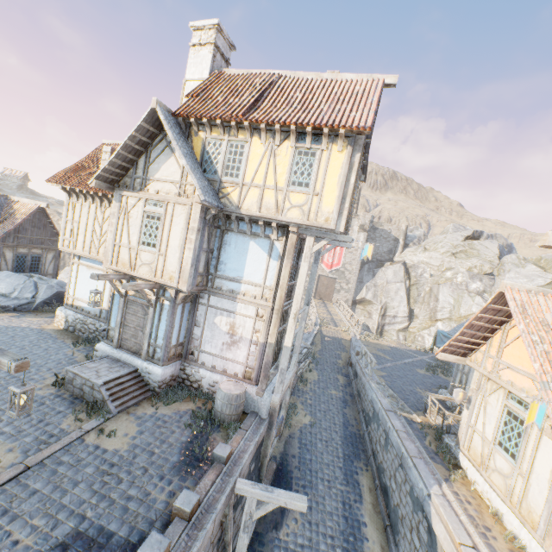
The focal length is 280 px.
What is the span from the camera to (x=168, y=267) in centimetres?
977

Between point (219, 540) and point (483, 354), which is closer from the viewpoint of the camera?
point (219, 540)

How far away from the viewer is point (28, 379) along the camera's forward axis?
30.9 ft

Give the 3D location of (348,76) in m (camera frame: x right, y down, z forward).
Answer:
(2.72, -7.53, 10.41)

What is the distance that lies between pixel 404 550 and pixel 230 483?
631 centimetres

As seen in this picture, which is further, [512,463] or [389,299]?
[389,299]

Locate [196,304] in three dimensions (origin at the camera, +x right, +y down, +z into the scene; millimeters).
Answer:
(-3089, 1085, 10688)

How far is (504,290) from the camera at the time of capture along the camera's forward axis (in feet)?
25.2

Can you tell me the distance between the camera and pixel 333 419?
1455 centimetres

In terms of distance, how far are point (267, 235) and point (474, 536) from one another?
988cm

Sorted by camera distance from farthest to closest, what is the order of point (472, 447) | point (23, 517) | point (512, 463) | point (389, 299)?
point (389, 299) → point (472, 447) → point (512, 463) → point (23, 517)

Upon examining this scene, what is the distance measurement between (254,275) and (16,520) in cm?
786

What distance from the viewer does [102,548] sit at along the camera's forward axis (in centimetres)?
500

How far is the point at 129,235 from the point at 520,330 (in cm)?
1252

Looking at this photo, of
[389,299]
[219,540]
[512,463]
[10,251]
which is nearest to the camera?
[219,540]

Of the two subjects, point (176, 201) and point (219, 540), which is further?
point (176, 201)

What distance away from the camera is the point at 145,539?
209 inches

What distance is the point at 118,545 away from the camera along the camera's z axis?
16.8ft

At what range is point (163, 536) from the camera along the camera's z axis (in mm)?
5031

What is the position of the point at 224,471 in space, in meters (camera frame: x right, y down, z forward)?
(-1.33, 5.07, 7.16)

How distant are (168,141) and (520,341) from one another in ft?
42.8

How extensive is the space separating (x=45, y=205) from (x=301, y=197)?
61.6 feet

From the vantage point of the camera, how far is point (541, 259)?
33.1 m
